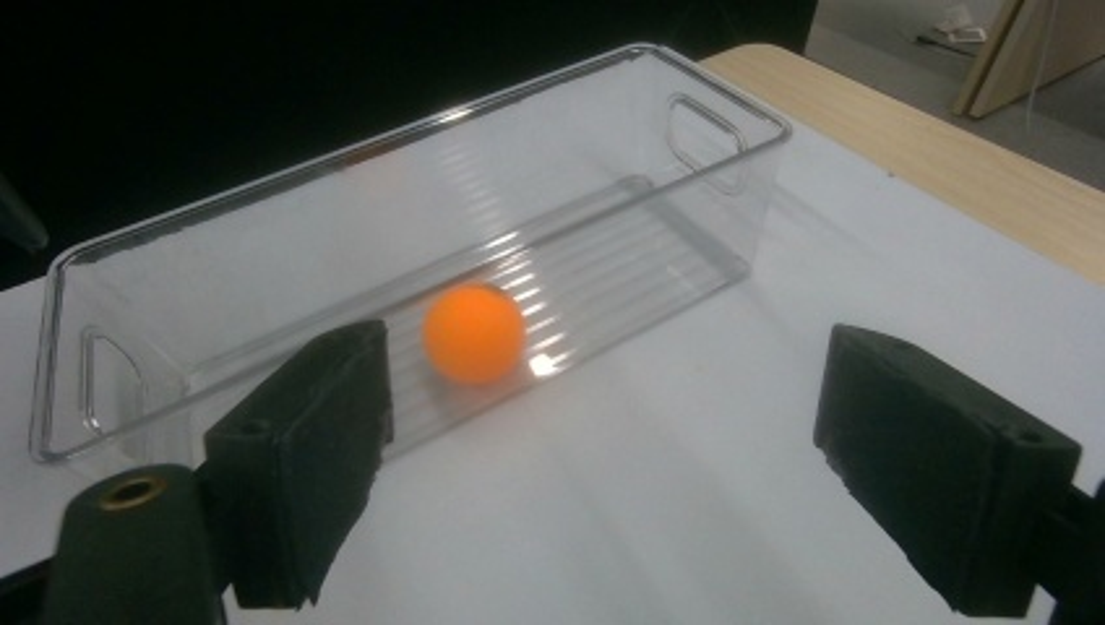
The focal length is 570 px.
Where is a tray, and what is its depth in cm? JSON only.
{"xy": [574, 191], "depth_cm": 30.8}
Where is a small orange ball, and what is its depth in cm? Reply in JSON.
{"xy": [473, 326], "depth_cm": 19.7}
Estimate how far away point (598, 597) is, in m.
0.180
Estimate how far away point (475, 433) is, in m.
0.223
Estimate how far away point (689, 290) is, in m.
0.255
